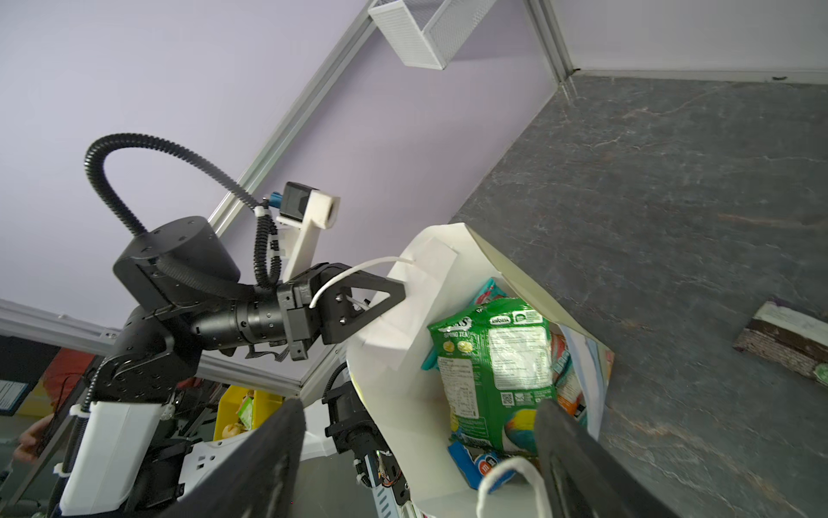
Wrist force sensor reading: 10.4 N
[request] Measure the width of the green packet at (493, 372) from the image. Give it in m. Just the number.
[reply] 0.12
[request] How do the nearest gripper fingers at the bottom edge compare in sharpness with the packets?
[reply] The nearest gripper fingers look blurry, while the packets are fairly sharp.
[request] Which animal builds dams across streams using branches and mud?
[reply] The beaver builds dams from branches and mud.
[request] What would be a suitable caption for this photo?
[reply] A black robot arm reaches toward an open bag of colourful snack packets on a dark surface.
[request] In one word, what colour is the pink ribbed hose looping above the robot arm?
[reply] Black
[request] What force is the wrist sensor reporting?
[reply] The wrist sensor is reporting a force of 10.4 N.
